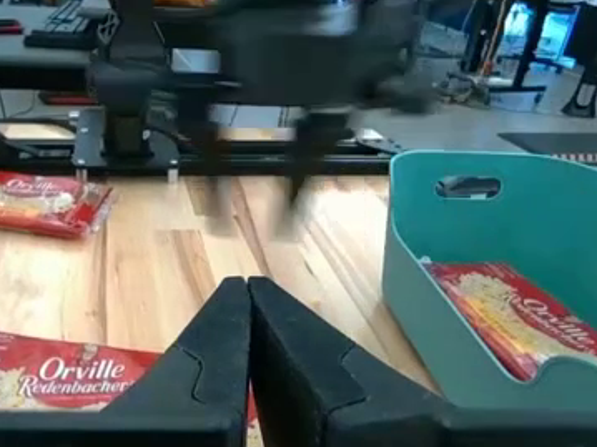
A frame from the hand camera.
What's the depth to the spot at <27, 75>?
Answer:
789mm
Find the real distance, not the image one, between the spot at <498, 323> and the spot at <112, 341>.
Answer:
282mm
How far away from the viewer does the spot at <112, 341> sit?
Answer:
375mm
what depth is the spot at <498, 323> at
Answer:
428mm
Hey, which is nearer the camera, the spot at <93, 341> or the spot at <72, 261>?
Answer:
the spot at <93, 341>
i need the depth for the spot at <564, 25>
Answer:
4374mm
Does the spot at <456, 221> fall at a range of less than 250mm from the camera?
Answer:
no
